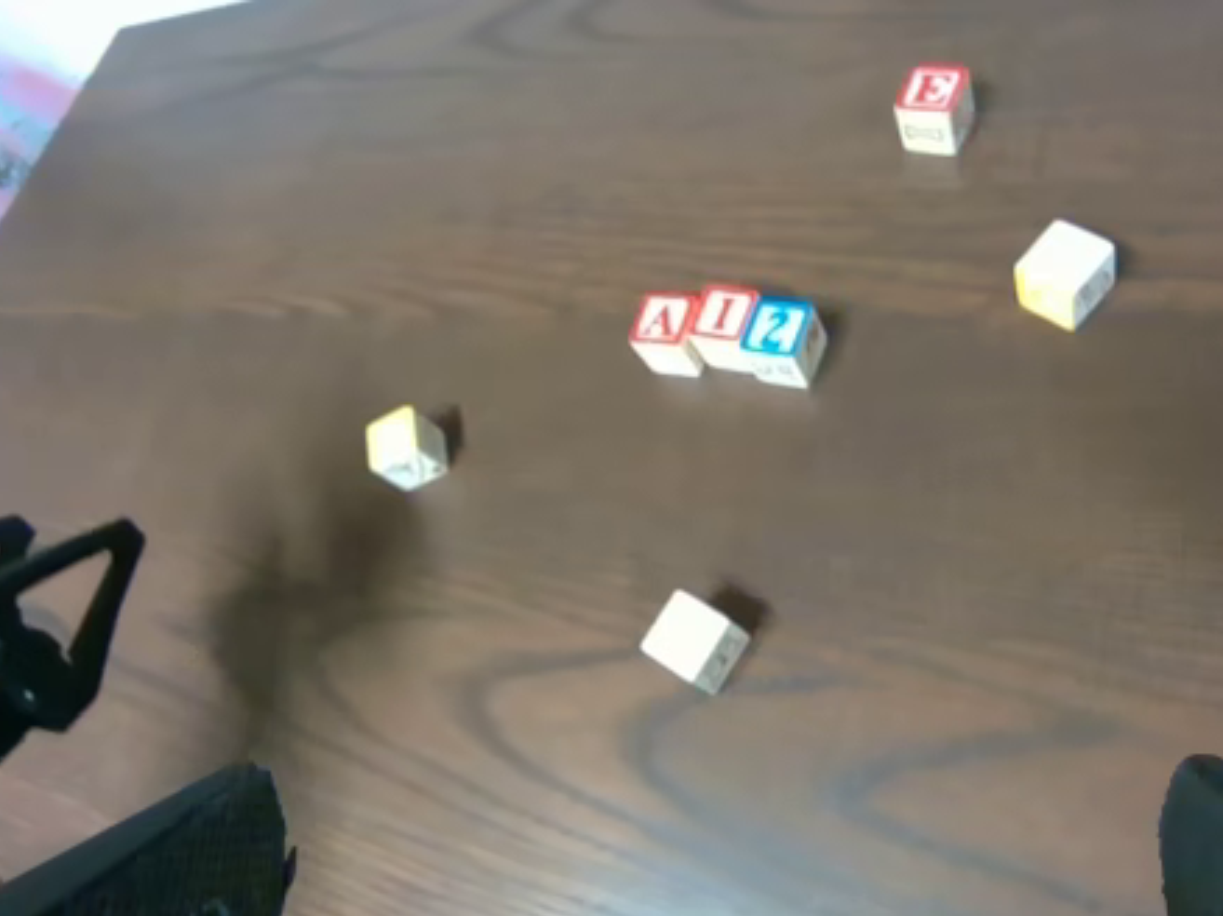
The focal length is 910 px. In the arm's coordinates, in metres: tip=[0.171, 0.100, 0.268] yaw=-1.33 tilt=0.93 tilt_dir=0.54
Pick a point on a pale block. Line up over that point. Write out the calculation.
Pale block: pixel (783, 339)
Going straight down, the gripper lands at: (999, 905)
Offset right in the picture ≈ -0.063 m
Offset up in the picture ≈ 0.243 m
Picture right, in the arm's axes = (cos(yaw), sin(yaw)) = (cos(-1.33), sin(-1.33)) = (0.238, -0.971)
Picture up, in the arm's axes = (-sin(yaw), cos(yaw)) = (0.971, 0.238)
Move = offset right × picture right + offset up × picture up = -0.063 × (0.238, -0.971) + 0.243 × (0.971, 0.238) = (0.221, 0.119) m
New position = tip + move = (0.171, 0.100) + (0.221, 0.119) = (0.392, 0.219) m
Distance to move = √(0.221² + 0.119²) = 0.251 m
Lined up already (within 0.02 m)? 0.251 ≥ 0.02, so no
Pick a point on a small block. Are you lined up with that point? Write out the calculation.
Small block: pixel (411, 456)
Going straight down, the gripper lands at: (999, 905)
Offset right in the picture ≈ -0.274 m
Offset up in the picture ≈ 0.223 m
Picture right, in the arm's axes = (cos(yaw), sin(yaw)) = (cos(-1.33), sin(-1.33)) = (0.238, -0.971)
Picture up, in the arm's axes = (-sin(yaw), cos(yaw)) = (0.971, 0.238)
Move = offset right × picture right + offset up × picture up = -0.274 × (0.238, -0.971) + 0.223 × (0.971, 0.238) = (0.151, 0.319) m
New position = tip + move = (0.171, 0.100) + (0.151, 0.319) = (0.322, 0.419) m
Distance to move = √(0.151² + 0.319²) = 0.353 m
Lined up (within 0.02 m)? 0.353 ≥ 0.02, so no
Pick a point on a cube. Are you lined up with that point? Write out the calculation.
Cube: pixel (1068, 263)
Going straight down, the gripper lands at: (999, 905)
Offset right in the picture ≈ 0.065 m
Offset up in the picture ≈ 0.251 m
Picture right, in the arm's axes = (cos(yaw), sin(yaw)) = (cos(-1.33), sin(-1.33)) = (0.238, -0.971)
Picture up, in the arm's axes = (-sin(yaw), cos(yaw)) = (0.971, 0.238)
Move = offset right × picture right + offset up × picture up = 0.065 × (0.238, -0.971) + 0.251 × (0.971, 0.238) = (0.259, -0.003) m
New position = tip + move = (0.171, 0.100) + (0.259, -0.003) = (0.430, 0.097) m
Distance to move = √(0.259² + (-0.003)²) = 0.259 m
Lined up (within 0.02 m)? 0.259 ≥ 0.02, so no
